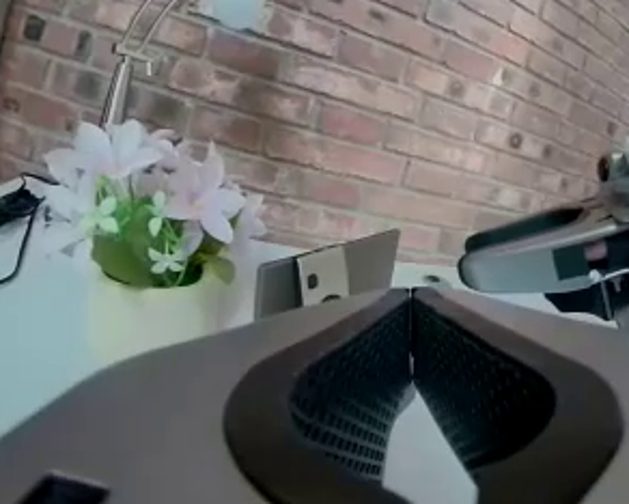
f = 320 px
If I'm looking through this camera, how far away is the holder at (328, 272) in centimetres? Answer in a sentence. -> I'd estimate 21.8 cm.
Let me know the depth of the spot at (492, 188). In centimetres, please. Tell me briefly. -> Roughly 58.5 cm.
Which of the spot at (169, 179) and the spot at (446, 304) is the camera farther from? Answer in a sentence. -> That's the spot at (169, 179).
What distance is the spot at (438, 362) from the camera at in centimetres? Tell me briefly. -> Close to 10.4 cm.
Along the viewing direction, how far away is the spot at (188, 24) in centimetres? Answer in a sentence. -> That's 40.7 cm.
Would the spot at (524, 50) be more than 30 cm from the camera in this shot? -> yes
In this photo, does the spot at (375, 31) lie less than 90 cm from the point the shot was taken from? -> yes
